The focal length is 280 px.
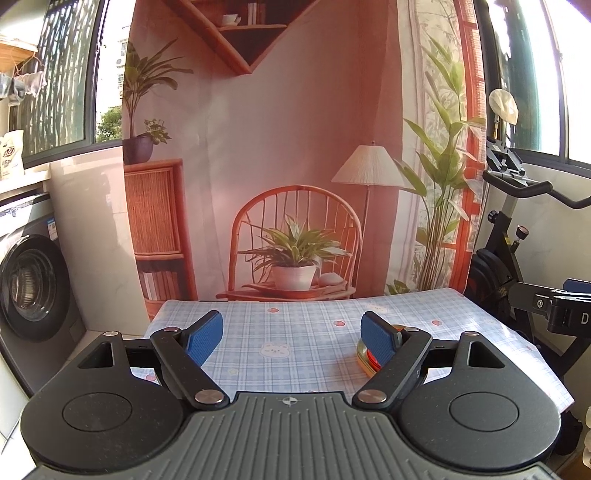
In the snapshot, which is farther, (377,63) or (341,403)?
(377,63)

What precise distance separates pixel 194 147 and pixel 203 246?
30.8 centimetres

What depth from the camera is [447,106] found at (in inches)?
29.44

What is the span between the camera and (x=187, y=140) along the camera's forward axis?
72.1 centimetres

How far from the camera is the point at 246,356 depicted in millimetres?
581

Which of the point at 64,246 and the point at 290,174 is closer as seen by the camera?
the point at 290,174

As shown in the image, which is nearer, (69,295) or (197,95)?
(197,95)

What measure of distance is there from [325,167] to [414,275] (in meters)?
0.528

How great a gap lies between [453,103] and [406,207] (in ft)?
1.417

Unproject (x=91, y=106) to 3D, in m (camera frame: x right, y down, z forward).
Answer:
(-1.055, -0.764, 1.034)

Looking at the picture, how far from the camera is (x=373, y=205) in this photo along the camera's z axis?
850mm

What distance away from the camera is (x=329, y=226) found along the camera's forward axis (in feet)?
2.823

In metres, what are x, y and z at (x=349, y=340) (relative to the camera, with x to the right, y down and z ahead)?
(0.144, 0.220, 0.635)

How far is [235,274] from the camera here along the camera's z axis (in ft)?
2.922

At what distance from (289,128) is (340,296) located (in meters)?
0.586

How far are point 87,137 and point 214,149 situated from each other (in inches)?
38.24

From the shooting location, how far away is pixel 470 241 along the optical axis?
93.7 cm

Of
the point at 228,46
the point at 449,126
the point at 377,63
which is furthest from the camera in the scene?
the point at 449,126

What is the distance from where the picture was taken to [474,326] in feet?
2.092

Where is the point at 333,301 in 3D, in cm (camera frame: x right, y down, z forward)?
(12.9, 15.6, 81.3)

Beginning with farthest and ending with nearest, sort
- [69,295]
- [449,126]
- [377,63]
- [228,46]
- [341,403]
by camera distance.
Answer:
[69,295] > [449,126] > [377,63] > [228,46] > [341,403]

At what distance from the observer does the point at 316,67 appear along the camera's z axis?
67.9 cm

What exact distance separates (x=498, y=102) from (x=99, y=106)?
2139mm
